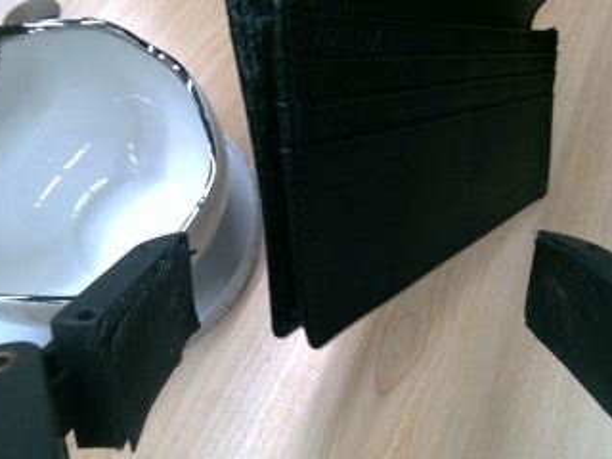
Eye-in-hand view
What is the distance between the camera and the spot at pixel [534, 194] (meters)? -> 0.231
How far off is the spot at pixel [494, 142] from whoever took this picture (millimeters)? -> 190
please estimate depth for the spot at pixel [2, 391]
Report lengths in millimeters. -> 57
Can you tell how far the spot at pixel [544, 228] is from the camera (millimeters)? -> 231
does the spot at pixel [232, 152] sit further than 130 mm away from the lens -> yes
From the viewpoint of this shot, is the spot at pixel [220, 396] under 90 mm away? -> no
